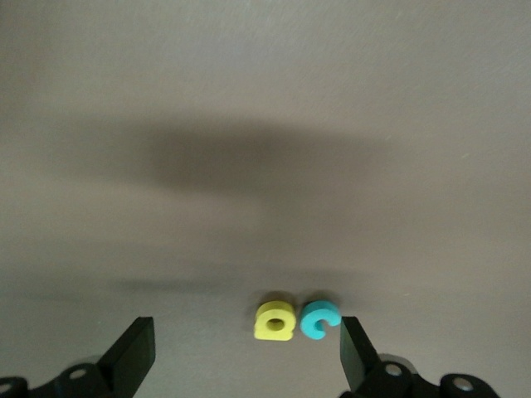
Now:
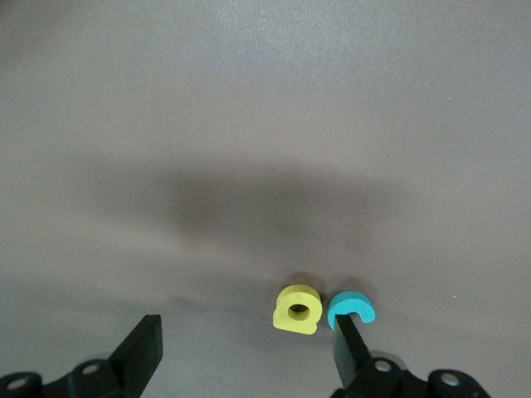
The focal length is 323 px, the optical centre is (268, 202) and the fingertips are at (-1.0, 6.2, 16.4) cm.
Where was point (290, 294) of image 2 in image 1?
[267, 311]
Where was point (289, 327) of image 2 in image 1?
[268, 336]
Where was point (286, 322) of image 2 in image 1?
[265, 334]
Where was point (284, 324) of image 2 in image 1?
[263, 335]
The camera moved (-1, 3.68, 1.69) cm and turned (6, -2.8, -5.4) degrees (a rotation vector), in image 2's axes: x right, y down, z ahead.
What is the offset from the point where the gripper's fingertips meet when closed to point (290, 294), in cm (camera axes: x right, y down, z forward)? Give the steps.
Same point in image 1: (267, 311)
Lens distortion: small
With the camera's turn undone = (267, 311) rotated by (-6, 2.8, 5.4) degrees = (271, 350)
Shift in y = 350 - 294 = 56 px
Pixels from centre = 350 - 202 = 148 px
Depth = (focal length · move down - pixels from centre · move ahead) / shift = (323 · 3.68 - 148 · 1.69) / 56 = (1188.64 - 250.12) / 56 = 938.52 / 56 = 16.8 cm
Right of the camera = (x - centre x) · depth / focal length = (290 - 268) · 16.8 / 323 = 1.1 cm
Down from the camera = (y - centre y) · depth / focal length = (294 - 202) · 16.8 / 323 = 4.8 cm
Offset = (right, down, depth) - fingertips = (1.1, 4.8, 16.8) - (-1.0, 6.2, 16.4) = (2.1, -1.4, 0.4) cm
Between the fingers? maybe
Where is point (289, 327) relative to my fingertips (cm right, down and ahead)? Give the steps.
Same point in image 1: (268, 336)
Lens distortion: small
With the camera's turn undone = (268, 336) rotated by (-6, 2.8, 5.4) degrees = (269, 378)
Shift in y = 378 - 327 = 51 px
Pixels from centre = 378 - 202 = 176 px
Depth = (focal length · move down - pixels from centre · move ahead) / shift = (323 · 3.68 - 176 · 1.69) / 51 = (1188.64 - 297.44) / 51 = 891.2 / 51 = 17.5 cm
Right of the camera = (x - centre x) · depth / focal length = (289 - 268) · 17.5 / 323 = 1.1 cm
Down from the camera = (y - centre y) · depth / focal length = (327 - 202) · 17.5 / 323 = 6.8 cm
Offset = (right, down, depth) - fingertips = (1.1, 6.8, 17.5) - (-1.0, 6.2, 16.4) = (2.1, 0.6, 1.1) cm
Between the fingers? maybe
